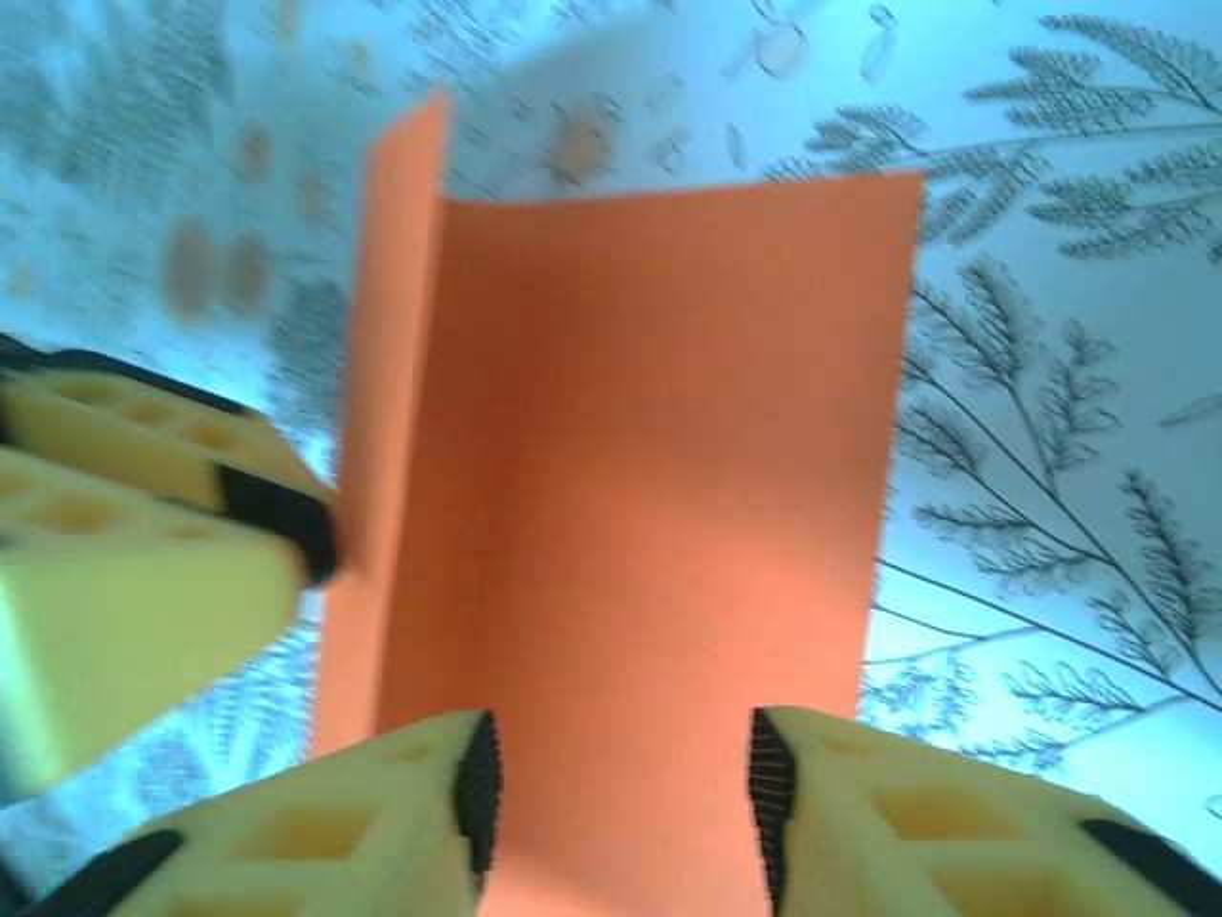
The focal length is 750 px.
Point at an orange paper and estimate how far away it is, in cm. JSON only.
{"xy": [617, 434], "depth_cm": 16.3}
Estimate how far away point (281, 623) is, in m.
0.115
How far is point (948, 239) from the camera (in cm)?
12.3
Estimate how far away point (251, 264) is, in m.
0.247
